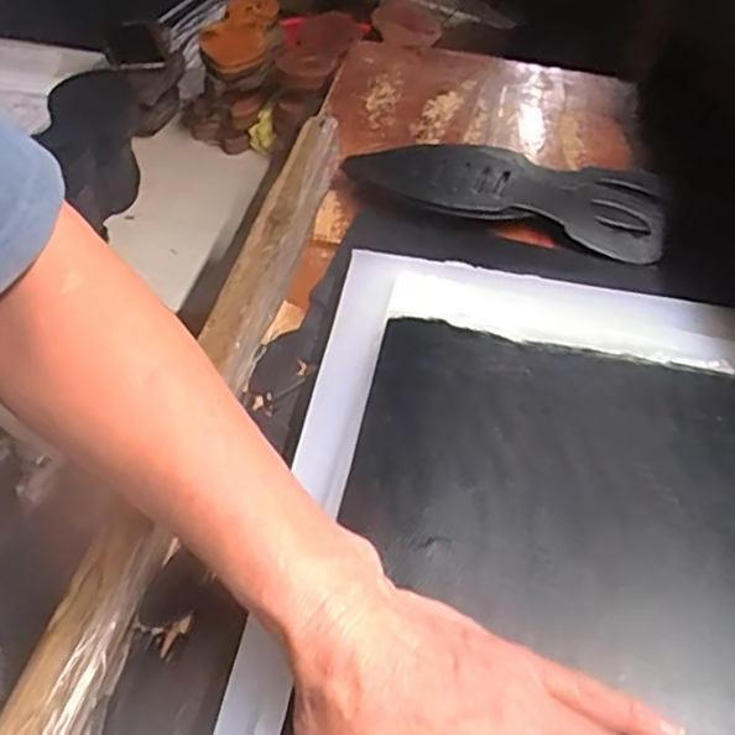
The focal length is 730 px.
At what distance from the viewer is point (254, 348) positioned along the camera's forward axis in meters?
0.514

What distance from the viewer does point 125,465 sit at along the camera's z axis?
309 mm

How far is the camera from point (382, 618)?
0.969ft

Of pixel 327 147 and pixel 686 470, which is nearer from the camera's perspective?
pixel 686 470

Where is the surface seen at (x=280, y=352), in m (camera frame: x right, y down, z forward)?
(-0.063, -0.011, 0.524)

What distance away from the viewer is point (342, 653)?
0.915ft

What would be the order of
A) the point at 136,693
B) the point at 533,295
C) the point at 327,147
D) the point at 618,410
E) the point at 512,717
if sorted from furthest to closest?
the point at 327,147
the point at 533,295
the point at 618,410
the point at 136,693
the point at 512,717

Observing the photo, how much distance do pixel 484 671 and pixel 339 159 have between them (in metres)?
0.555

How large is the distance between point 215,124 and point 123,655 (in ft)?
2.964

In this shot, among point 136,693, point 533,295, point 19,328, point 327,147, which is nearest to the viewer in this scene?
point 19,328

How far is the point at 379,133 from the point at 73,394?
552 millimetres

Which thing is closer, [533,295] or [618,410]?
[618,410]

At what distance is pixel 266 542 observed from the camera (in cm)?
29.6

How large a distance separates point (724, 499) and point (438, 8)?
206.8 cm

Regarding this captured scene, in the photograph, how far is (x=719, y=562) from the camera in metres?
0.372

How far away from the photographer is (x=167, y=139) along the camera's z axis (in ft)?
3.692

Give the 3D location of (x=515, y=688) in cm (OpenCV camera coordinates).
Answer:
(5.8, 12.5, 28.3)

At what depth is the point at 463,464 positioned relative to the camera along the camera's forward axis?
40.0 centimetres

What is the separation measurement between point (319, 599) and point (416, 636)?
0.042m

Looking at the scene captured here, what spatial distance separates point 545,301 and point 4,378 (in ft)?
1.175

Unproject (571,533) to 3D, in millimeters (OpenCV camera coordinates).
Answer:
(106, 87, 378)

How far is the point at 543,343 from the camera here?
0.487m

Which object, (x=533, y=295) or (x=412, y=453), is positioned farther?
(x=533, y=295)
